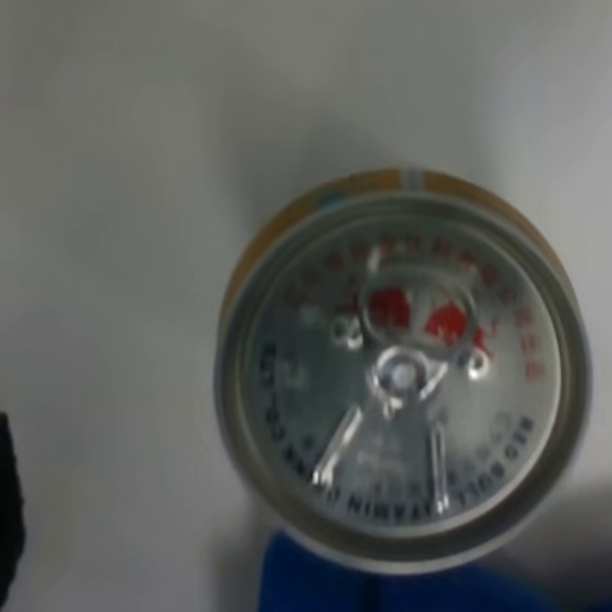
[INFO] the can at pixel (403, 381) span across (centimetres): 6
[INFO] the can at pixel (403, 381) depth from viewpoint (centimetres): 14
